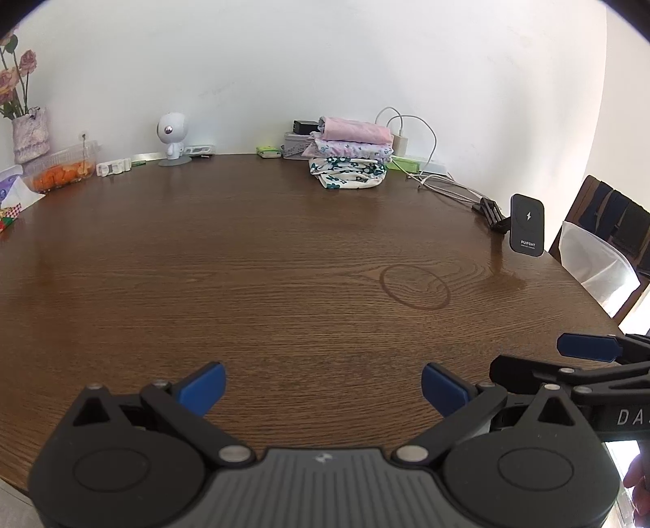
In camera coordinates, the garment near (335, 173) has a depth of 56.2 cm.
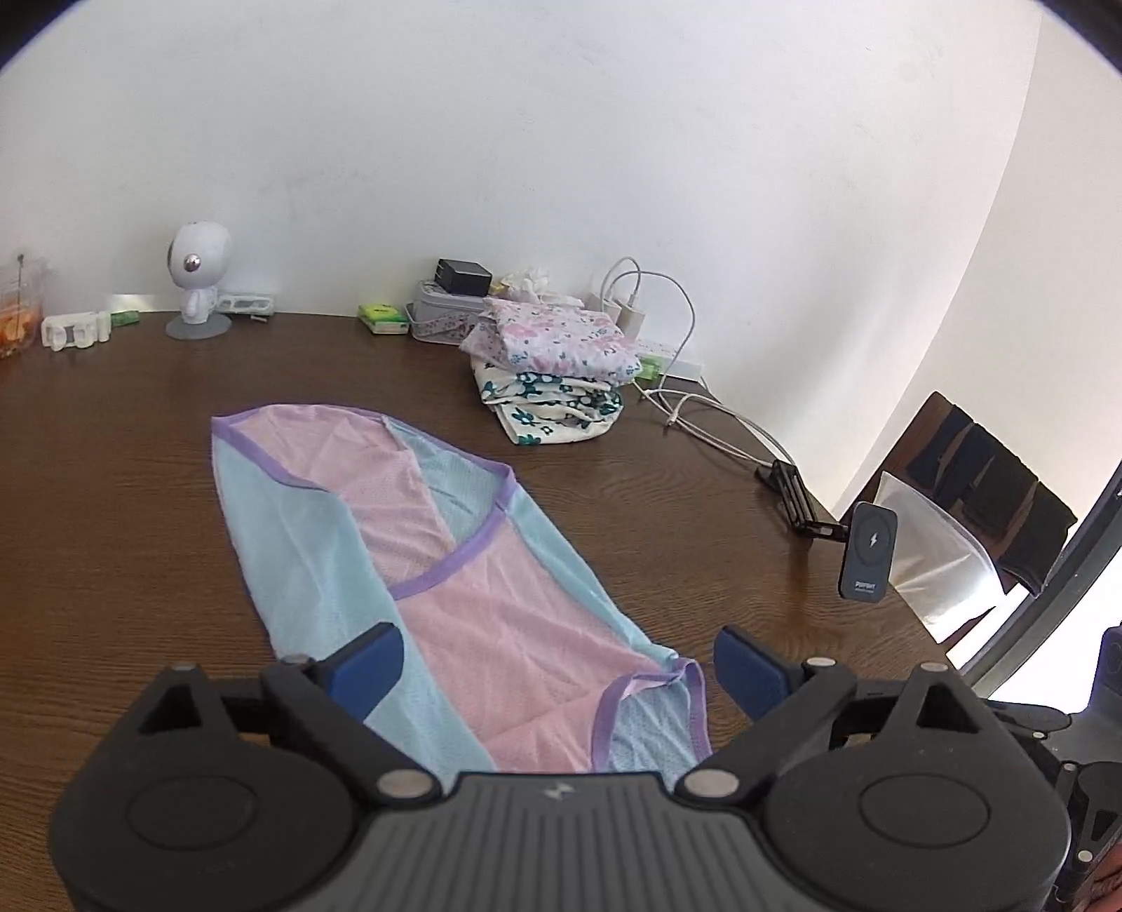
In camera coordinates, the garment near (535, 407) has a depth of 52.9 cm.
